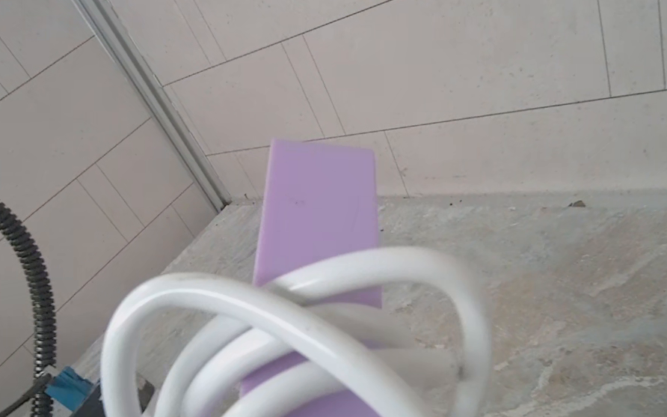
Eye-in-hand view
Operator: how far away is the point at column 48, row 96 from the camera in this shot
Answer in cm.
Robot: 74.2 centimetres
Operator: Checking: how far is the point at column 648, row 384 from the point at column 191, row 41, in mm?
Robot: 638 millimetres
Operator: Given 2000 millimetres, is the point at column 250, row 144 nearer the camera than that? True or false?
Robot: true
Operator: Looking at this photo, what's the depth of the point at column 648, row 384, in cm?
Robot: 31.3 centimetres
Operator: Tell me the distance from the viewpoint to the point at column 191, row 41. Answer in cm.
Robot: 70.8 centimetres
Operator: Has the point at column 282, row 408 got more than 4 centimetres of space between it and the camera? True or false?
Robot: true
